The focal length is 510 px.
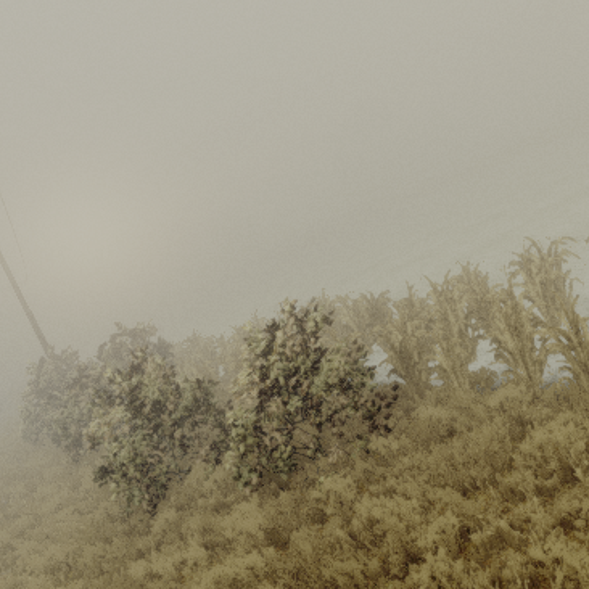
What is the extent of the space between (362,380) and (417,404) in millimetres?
1654

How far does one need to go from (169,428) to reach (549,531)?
292 inches

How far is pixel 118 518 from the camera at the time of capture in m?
10.1

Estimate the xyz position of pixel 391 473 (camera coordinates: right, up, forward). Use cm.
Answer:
(137, -259, 731)

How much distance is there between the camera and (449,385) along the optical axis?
9043 millimetres

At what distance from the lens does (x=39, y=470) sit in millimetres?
16405

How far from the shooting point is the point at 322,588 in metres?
5.63

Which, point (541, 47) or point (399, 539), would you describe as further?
point (541, 47)

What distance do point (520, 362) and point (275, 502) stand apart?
14.3ft

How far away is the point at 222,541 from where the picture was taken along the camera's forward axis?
7626mm

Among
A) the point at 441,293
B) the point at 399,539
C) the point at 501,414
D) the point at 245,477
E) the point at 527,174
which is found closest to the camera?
the point at 399,539

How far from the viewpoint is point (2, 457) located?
2124 centimetres

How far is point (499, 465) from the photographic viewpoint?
6.46 metres

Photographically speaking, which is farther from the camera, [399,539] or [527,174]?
[527,174]

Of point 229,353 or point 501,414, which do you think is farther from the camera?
point 229,353

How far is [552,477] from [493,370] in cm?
329

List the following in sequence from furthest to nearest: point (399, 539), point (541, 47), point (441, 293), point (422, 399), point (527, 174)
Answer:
point (541, 47), point (527, 174), point (441, 293), point (422, 399), point (399, 539)

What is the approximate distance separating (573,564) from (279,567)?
3.17 meters

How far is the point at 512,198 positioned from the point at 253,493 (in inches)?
1190

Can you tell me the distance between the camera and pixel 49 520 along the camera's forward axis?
11469mm

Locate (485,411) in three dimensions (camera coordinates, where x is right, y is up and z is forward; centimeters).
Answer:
(279, -175, 769)
